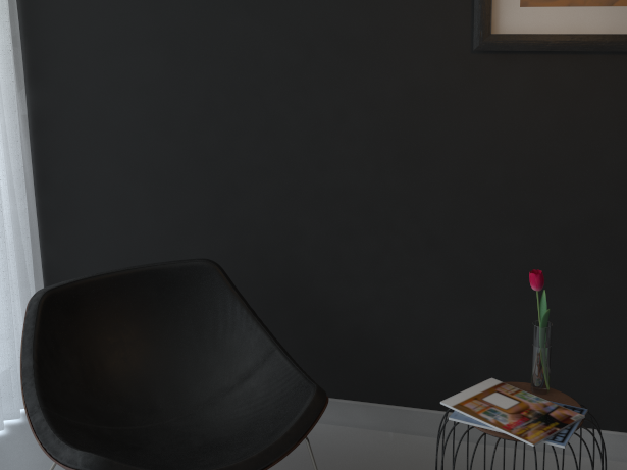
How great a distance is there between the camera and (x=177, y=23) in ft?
9.89

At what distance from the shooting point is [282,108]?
2.99 m

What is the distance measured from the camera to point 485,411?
2.39 m

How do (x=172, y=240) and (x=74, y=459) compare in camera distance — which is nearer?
(x=74, y=459)

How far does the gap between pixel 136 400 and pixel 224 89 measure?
106 cm

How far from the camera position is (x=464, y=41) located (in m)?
2.75

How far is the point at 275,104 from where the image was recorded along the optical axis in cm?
299

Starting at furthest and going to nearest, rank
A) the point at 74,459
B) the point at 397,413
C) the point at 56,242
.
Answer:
the point at 56,242 → the point at 397,413 → the point at 74,459

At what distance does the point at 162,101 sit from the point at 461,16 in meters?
1.07

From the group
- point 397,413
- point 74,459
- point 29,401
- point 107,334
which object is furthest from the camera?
point 397,413

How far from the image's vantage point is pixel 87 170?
3.28m

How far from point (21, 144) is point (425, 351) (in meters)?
1.62

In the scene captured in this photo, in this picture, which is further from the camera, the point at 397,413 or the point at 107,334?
the point at 397,413

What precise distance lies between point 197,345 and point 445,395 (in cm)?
88

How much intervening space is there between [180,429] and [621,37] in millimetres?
1719

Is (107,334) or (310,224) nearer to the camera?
(107,334)

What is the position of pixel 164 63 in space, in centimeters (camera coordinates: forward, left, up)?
(307, 51, 59)

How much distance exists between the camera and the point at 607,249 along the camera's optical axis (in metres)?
2.81

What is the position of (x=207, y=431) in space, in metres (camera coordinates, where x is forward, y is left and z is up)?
(2.65, 0.31, -0.57)

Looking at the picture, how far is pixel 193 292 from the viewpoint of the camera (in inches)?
114

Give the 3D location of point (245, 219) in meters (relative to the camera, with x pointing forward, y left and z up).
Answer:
(3.14, 0.24, 0.05)

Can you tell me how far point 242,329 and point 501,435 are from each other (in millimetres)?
916

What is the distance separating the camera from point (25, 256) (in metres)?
3.31
